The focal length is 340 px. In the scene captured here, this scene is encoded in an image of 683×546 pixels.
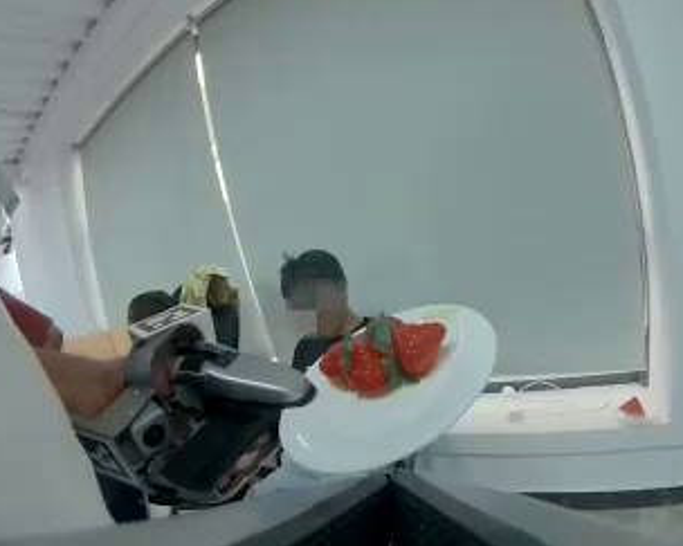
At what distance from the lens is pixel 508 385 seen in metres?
1.101

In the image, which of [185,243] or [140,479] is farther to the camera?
[185,243]

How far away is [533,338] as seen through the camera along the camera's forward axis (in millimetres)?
1025

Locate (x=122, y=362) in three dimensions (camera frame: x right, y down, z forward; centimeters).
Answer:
(-18.2, 6.9, 25.7)

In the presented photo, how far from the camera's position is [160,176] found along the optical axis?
1950mm

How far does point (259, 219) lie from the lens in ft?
5.214

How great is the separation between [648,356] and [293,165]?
1.528m

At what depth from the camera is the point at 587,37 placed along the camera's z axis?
30.41 inches

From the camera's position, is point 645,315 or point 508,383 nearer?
point 645,315

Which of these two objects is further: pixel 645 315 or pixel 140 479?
pixel 645 315

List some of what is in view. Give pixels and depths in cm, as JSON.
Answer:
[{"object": "plate", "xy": [398, 405], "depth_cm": 18.8}]

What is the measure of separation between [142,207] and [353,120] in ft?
5.158

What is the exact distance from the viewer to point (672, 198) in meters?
0.661

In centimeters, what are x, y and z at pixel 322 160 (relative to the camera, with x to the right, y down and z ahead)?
(-8.2, -44.9, 135.6)

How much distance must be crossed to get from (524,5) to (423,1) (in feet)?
1.144

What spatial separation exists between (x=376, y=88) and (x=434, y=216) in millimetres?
521

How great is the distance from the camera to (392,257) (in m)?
1.258

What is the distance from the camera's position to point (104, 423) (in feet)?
0.718
